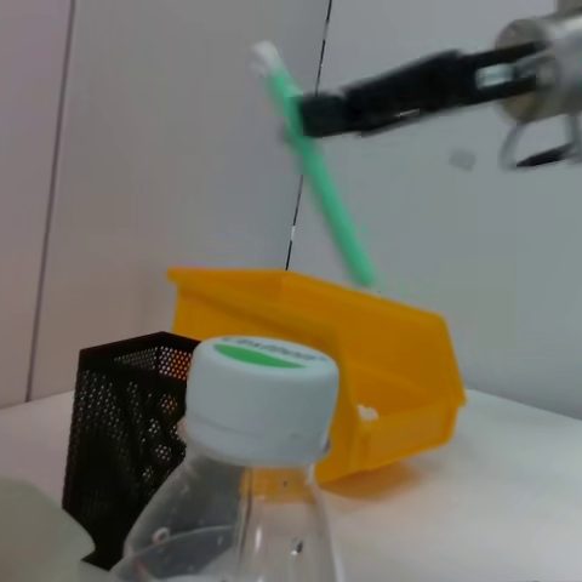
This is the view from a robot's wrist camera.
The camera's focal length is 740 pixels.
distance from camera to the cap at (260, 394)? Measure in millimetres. 137 millimetres
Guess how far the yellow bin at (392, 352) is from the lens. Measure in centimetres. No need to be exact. 64 centimetres
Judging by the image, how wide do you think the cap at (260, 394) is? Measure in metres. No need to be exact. 0.03 metres
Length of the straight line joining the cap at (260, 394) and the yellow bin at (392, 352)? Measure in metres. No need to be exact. 0.51 metres
